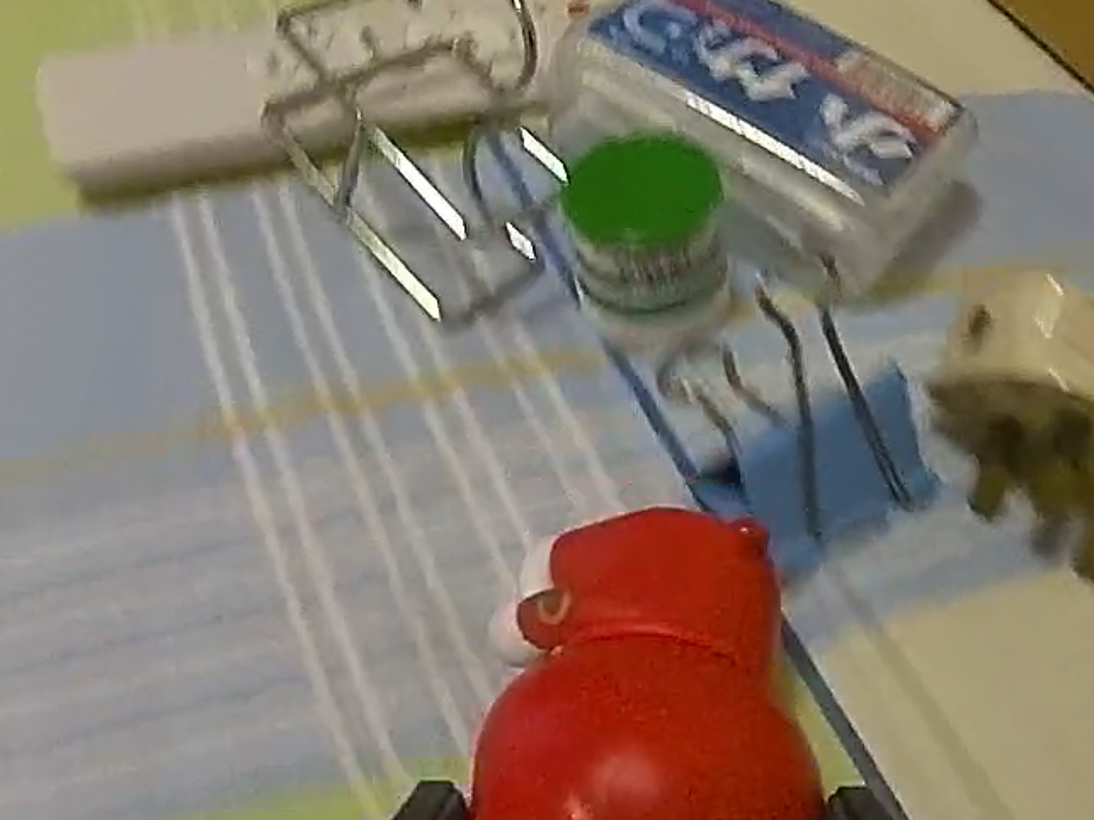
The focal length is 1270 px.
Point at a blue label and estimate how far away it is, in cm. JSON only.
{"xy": [708, 33], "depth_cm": 26.3}
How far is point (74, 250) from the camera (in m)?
0.243
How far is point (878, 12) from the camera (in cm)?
35.3
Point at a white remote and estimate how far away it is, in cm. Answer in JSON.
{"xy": [170, 109], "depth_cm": 25.3}
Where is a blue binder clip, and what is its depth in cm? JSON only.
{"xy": [822, 478], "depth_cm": 21.8}
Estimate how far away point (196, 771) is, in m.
0.178
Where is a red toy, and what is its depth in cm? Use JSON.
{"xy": [643, 802], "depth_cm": 13.4}
